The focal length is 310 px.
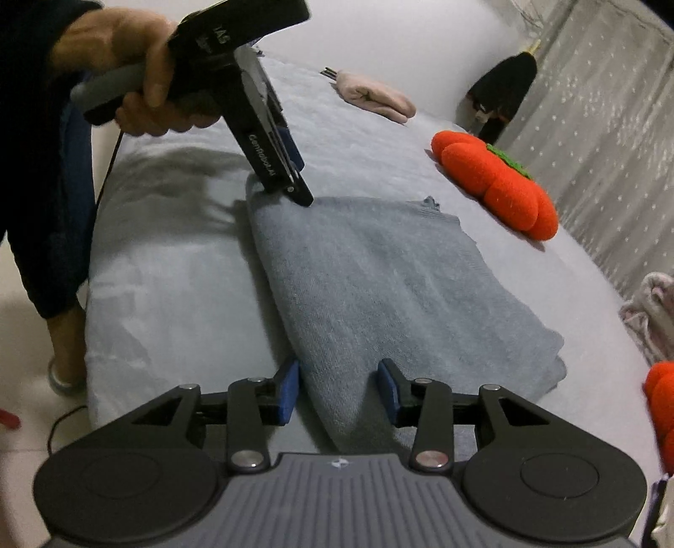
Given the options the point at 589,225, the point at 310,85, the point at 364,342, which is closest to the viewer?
the point at 364,342

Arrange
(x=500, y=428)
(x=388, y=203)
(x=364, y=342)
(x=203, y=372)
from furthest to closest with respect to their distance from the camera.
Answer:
(x=388, y=203)
(x=364, y=342)
(x=203, y=372)
(x=500, y=428)

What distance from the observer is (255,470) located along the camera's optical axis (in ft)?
0.176

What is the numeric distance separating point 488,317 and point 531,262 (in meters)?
0.358

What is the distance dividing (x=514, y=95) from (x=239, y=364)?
9.533 feet

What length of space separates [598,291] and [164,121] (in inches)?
42.74

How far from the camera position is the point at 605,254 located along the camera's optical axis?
5.648 feet

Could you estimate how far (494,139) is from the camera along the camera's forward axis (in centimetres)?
237.2

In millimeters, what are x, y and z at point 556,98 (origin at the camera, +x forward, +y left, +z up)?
(1780, -1827, 1623)

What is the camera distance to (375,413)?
0.436ft

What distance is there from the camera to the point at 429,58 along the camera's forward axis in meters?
1.821

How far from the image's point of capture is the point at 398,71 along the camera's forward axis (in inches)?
72.77

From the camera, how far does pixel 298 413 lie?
134mm

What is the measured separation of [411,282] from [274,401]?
6.50 inches

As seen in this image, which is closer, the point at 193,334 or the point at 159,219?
the point at 193,334

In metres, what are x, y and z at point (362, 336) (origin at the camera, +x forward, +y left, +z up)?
(0.163, -0.012, -0.023)

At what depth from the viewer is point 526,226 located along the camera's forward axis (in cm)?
57.0

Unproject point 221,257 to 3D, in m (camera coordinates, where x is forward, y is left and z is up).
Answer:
(0.189, 0.075, 0.022)

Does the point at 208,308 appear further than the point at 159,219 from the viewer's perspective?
No

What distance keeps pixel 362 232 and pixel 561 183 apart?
2.577 metres

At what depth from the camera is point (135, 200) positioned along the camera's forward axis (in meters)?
0.190

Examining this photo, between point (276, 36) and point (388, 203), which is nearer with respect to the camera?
point (388, 203)

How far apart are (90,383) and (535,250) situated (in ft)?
2.418
